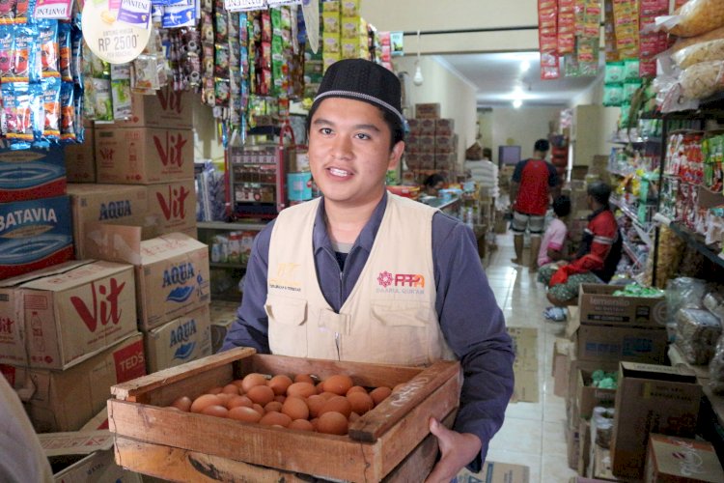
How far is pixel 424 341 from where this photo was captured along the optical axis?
1.53 m

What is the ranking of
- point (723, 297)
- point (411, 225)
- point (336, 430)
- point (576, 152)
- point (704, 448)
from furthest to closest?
point (576, 152), point (723, 297), point (704, 448), point (411, 225), point (336, 430)

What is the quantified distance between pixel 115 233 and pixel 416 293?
1.95m

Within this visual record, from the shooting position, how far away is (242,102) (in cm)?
361

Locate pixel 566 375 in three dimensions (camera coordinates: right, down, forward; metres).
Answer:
(1.37, 0.90, 4.06)

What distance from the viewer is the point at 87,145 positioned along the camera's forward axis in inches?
135

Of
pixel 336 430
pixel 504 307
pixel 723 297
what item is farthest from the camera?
pixel 504 307

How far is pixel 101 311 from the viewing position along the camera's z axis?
269cm

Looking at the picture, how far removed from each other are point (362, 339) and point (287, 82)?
2.94 meters

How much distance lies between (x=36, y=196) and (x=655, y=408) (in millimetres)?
2843

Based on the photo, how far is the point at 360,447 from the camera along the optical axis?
92 cm

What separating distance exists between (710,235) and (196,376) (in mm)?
2106

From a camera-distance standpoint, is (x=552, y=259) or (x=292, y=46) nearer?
(x=292, y=46)

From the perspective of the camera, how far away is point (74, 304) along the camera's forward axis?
2.51 m

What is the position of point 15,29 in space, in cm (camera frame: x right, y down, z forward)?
(-130, -80, 228)

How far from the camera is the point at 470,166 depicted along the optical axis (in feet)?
43.9

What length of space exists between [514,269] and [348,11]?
545cm

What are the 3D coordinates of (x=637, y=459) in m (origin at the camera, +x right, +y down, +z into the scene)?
(1.18, 0.93, 2.60)

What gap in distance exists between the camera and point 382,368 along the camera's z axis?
134cm

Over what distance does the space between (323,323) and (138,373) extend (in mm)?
1761

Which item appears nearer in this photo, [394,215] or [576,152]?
[394,215]

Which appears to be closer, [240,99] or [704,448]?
[704,448]

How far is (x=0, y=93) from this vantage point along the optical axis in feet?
7.54
